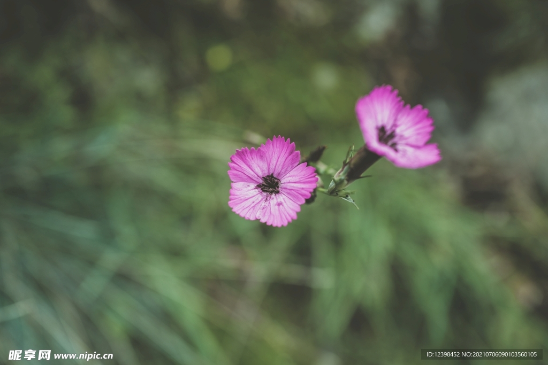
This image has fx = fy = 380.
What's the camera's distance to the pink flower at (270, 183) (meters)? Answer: I'd estimate 0.100 m.
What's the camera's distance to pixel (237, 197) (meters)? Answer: I'd estimate 0.096 m.
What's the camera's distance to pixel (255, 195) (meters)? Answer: I'd estimate 0.099 m.
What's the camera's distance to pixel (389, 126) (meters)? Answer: I'd estimate 0.108 m.
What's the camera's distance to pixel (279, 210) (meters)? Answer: I'd estimate 0.096 m.
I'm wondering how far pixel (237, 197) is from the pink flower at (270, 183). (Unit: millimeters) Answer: About 10 mm apart.
